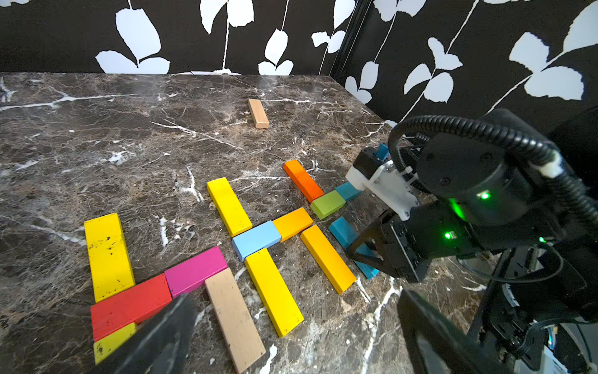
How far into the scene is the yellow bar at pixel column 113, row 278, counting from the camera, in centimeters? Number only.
20.8
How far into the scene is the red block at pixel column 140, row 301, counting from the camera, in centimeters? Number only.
20.3
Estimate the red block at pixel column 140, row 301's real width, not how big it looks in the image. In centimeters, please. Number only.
3.2
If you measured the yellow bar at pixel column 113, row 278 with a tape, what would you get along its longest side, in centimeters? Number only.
8.7
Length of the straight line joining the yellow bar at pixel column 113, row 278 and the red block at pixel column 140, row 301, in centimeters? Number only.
3.6
